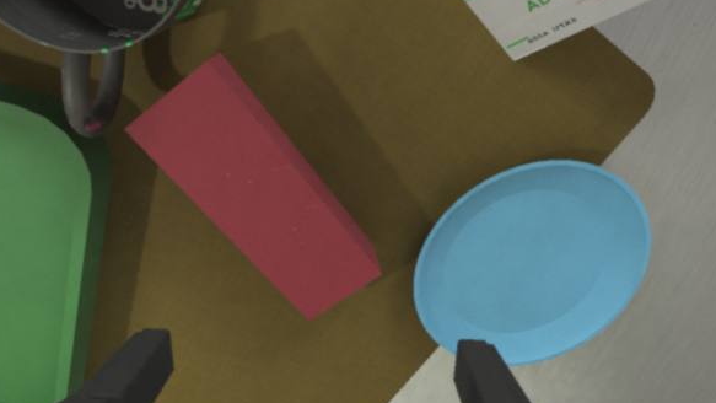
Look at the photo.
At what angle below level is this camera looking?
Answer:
66 deg.
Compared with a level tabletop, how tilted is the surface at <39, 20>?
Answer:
87 deg.
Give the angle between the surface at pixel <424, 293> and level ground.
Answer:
33 deg.
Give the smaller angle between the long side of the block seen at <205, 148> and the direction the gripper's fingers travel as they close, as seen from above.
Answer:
54 deg.
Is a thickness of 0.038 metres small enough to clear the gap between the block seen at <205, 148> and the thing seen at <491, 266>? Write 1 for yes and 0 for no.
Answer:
0
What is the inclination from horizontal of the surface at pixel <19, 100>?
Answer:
89 deg.
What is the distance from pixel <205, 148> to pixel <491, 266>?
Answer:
0.196 metres.
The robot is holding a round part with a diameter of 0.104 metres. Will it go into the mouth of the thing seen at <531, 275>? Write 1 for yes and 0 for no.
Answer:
1
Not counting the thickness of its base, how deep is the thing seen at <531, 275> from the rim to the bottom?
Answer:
0.010 metres.
